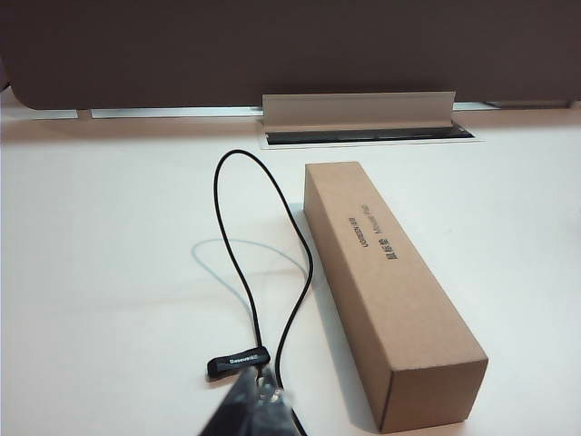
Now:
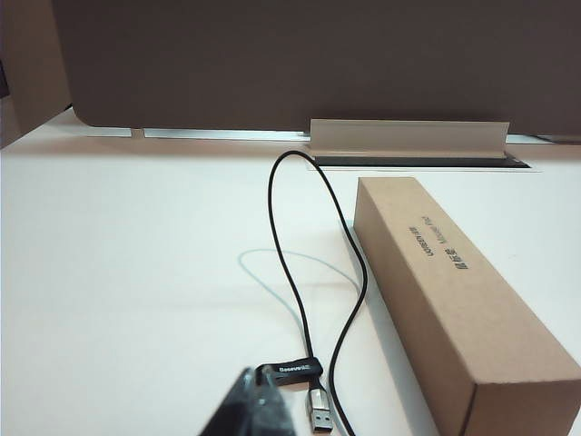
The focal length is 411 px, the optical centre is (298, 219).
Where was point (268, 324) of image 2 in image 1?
[220, 316]
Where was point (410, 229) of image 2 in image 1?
[349, 220]
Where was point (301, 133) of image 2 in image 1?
[255, 107]
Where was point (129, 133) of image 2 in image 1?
[75, 115]
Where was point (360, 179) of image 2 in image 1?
[307, 165]
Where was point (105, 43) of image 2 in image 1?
[40, 23]
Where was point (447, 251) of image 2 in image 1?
[380, 241]
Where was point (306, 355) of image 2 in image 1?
[255, 345]
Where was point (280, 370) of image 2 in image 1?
[231, 361]
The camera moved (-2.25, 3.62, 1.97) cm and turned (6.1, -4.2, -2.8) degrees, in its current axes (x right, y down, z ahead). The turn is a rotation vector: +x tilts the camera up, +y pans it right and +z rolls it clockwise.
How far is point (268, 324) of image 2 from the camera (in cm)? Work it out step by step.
Match in image 1: (220, 316)
Lens distortion: small
With the camera's turn undone = (220, 316) rotated by (-6.1, 4.2, 2.8) degrees = (243, 359)
Shift in y = 359 - 324 = 35 px
Pixels from centre = 359 - 219 = 140 px
Depth = (focal length · move down - pixels from centre · move ahead) / shift = (411 · 3.62 - 140 · 1.97) / 35 = (1487.82 - 275.8) / 35 = 1212.02 / 35 = 34.6 cm
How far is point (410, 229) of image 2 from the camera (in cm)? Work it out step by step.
Match in image 1: (349, 220)
Lens distortion: small
With the camera's turn undone = (349, 220) rotated by (-6.1, 4.2, 2.8) degrees = (379, 268)
Shift in y = 268 - 229 = 39 px
Pixels from centre = 268 - 219 = 49 px
Depth = (focal length · move down - pixels from centre · move ahead) / shift = (411 · 3.62 - 49 · 1.97) / 39 = (1487.82 - 96.53) / 39 = 1391.29 / 39 = 35.7 cm
